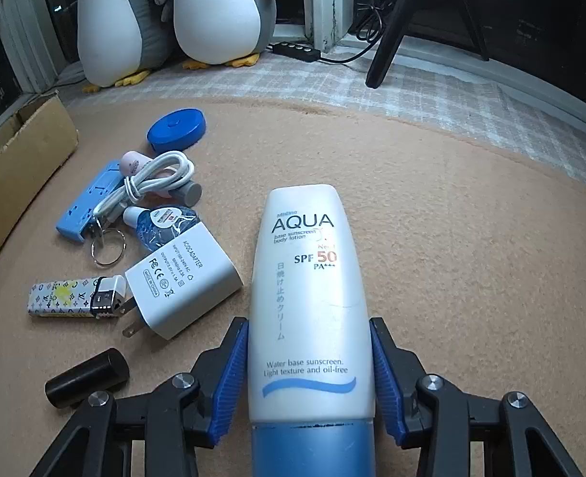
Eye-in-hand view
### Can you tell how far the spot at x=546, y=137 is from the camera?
Approximately 210 mm

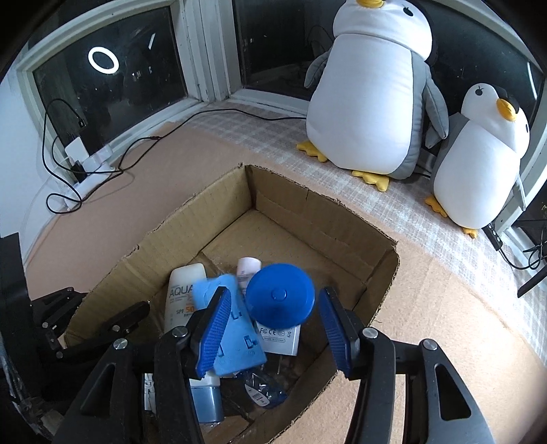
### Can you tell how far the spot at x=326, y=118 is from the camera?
Approximately 240 mm

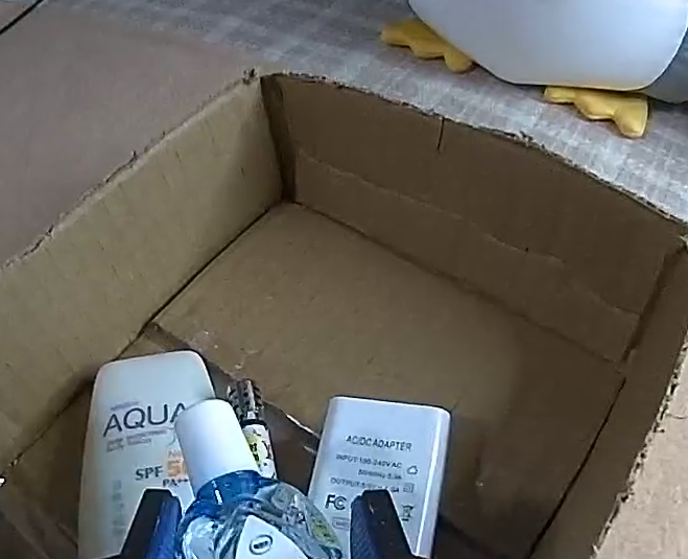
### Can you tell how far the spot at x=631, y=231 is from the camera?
Approximately 178 mm

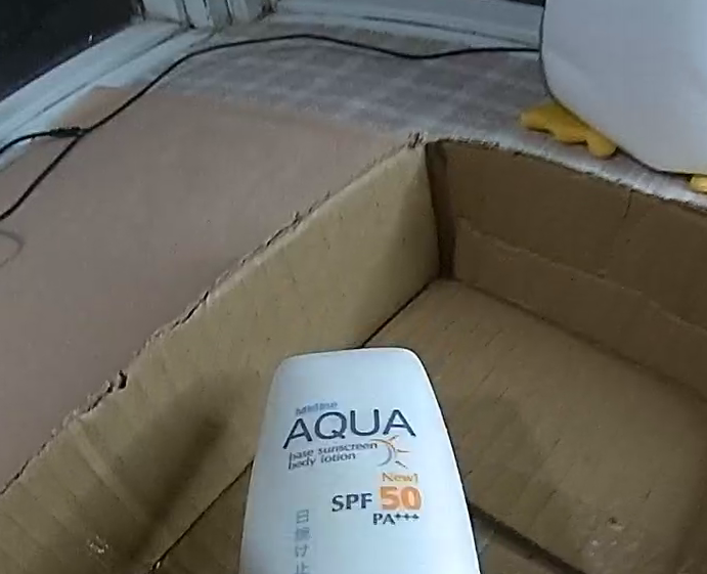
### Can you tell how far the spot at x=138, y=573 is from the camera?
Approximately 168 mm

